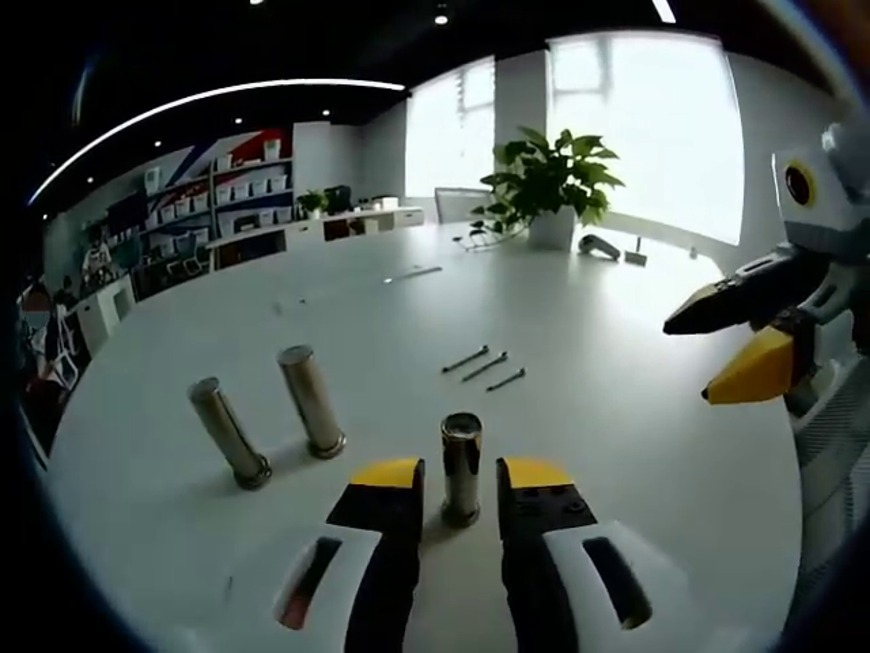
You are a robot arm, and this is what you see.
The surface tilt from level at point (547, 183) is 63 degrees.
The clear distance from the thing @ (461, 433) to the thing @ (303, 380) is 72 millimeters.
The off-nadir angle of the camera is 64 degrees.
